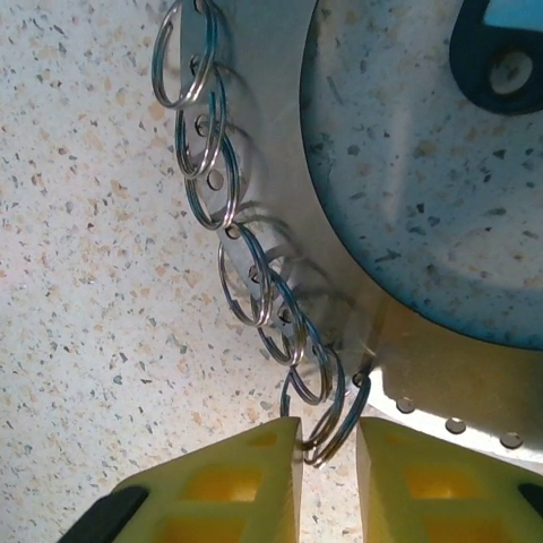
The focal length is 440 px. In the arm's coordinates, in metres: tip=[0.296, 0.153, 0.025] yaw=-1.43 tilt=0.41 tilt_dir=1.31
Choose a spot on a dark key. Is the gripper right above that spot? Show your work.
Dark key: at (531, 45)
Spot straight below the gripper: (341, 421)
Error right in the picture: about 0.031 m
Error up in the picture: about 0.073 m
Picture right, in the arm's axes = (cos(yaw), sin(yaw)) = (cos(-1.43), sin(-1.43)) = (0.140, -0.990)
Picture up, in the arm's axes = (-sin(yaw), cos(yaw)) = (0.990, 0.140)
Move = error right * picture right + error up * picture up = 0.031 * (0.140, -0.990) + 0.073 * (0.990, 0.140) = (0.077, -0.020) m
Goal = tip + move = (0.296, 0.153) + (0.077, -0.020) = (0.373, 0.133) m
Distance to move = sqrt(0.077^2 + (-0.020)^2) = 0.080 m
Lined up (within 0.02 m)? 0.080 >= 0.02, so no
